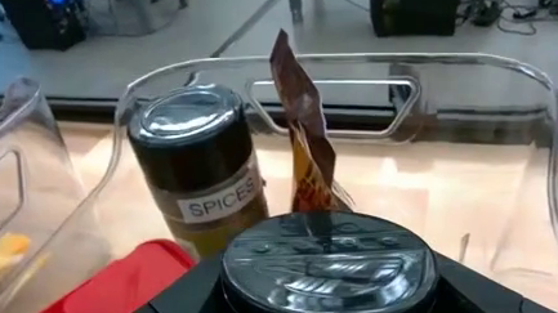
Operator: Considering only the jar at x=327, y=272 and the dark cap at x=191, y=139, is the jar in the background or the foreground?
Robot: The foreground
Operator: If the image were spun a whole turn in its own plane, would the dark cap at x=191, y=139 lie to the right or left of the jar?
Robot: Left
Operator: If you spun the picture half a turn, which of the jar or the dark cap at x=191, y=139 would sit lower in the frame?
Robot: The dark cap
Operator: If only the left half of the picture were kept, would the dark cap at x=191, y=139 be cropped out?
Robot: No
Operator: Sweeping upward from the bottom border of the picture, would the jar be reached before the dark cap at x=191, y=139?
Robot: Yes
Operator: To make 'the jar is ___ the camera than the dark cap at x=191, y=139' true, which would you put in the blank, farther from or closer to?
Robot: Closer to
